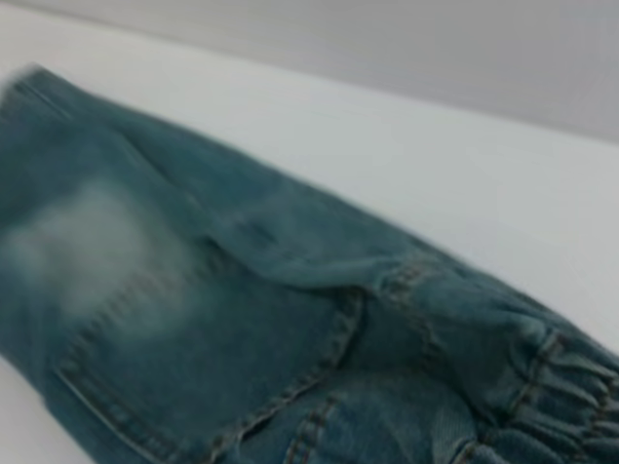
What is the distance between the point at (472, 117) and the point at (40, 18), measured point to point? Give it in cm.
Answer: 41.3cm
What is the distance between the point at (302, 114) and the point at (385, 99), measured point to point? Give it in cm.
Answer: 5.7cm
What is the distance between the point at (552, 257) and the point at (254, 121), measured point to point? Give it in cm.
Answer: 21.5cm
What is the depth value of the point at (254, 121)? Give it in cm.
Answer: 41.2cm
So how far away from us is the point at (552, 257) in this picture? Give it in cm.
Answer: 30.2cm
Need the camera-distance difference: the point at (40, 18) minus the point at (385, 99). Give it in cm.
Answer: 15.6cm
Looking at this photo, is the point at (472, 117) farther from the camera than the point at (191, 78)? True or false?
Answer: false
